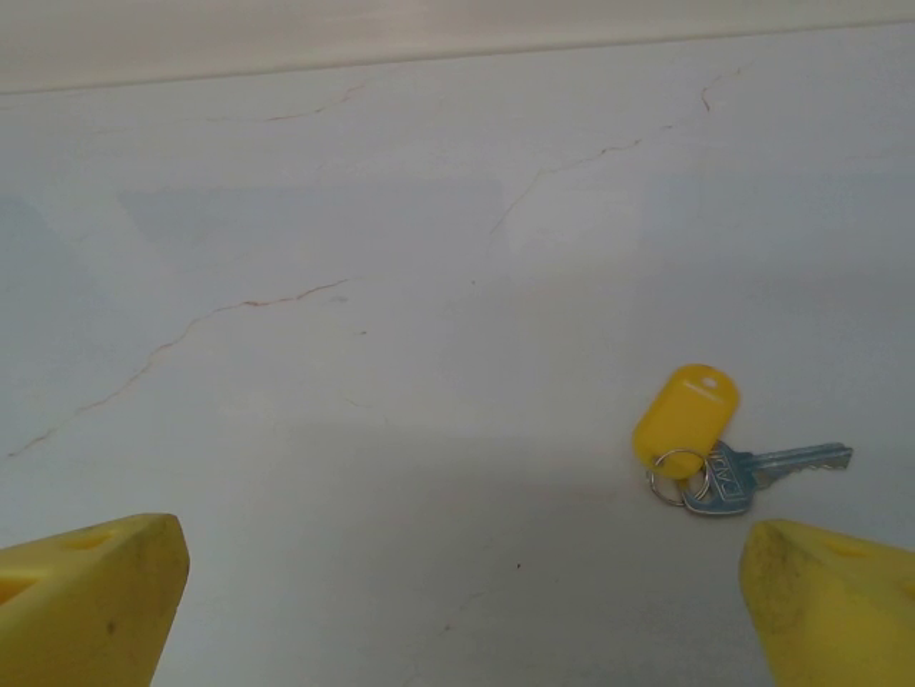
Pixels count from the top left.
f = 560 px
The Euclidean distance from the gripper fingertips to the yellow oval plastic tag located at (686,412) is 4.4 inches.
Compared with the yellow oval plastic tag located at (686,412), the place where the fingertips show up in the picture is lower.
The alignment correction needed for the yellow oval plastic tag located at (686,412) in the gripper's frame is 2.8 inches right and 1.1 inches down.
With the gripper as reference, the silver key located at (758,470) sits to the right.
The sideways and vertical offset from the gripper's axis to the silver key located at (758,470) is 3.5 inches right and 1.4 inches down.
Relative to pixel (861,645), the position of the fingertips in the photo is higher.
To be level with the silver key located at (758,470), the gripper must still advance 2.5 inches.
